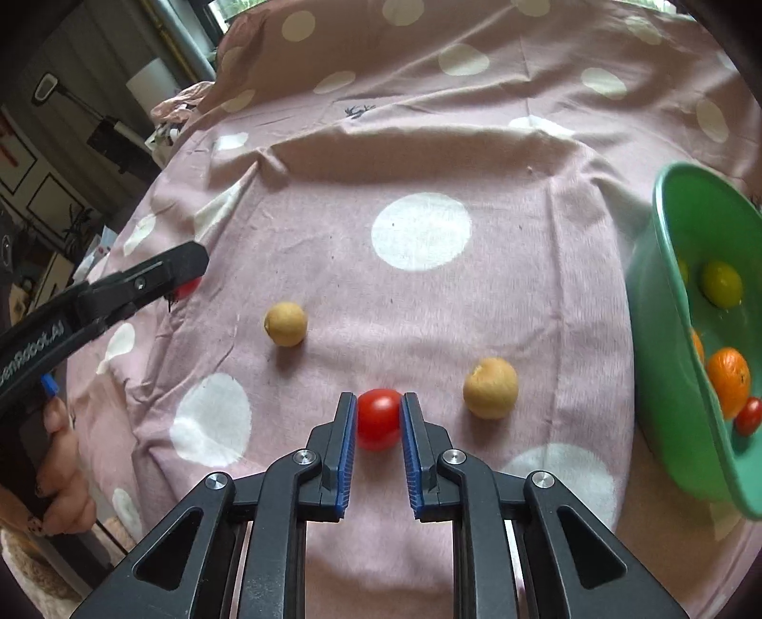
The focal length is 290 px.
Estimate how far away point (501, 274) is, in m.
0.160
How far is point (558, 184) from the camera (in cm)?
15.4
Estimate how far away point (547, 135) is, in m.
0.161
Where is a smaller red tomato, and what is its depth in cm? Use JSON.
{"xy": [379, 419], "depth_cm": 12.0}
